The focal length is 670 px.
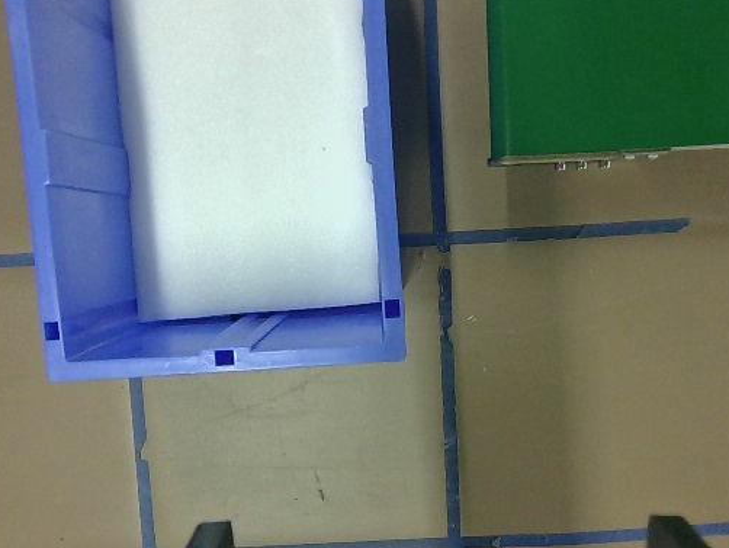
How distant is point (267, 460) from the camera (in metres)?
0.523

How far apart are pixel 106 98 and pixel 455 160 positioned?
0.244 m

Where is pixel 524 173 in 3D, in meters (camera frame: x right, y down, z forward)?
(0.119, -0.074, 0.495)

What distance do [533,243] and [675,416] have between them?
0.173 metres

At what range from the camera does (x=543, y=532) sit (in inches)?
20.32

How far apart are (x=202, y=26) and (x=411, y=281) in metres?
0.231

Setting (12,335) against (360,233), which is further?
(12,335)

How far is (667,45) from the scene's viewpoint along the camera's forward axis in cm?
41.8

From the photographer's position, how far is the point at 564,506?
51.3 centimetres

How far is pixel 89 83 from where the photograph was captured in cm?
43.5

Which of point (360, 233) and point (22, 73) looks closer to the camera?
point (22, 73)

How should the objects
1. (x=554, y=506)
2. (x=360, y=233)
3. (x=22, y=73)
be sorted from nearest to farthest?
(x=22, y=73) → (x=360, y=233) → (x=554, y=506)

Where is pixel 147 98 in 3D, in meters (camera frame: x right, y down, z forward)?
(-0.149, -0.121, 0.471)

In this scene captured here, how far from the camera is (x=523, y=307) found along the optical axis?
503 millimetres

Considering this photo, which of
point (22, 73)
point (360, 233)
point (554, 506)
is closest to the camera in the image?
point (22, 73)

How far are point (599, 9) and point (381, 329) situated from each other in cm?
24.0

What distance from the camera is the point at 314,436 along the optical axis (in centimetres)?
51.9

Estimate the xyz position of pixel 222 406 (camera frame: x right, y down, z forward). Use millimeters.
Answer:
(-109, 102, 521)

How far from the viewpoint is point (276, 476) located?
0.523 metres

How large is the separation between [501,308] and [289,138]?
0.653 ft

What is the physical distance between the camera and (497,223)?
49.9cm

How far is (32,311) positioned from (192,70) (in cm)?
22.3
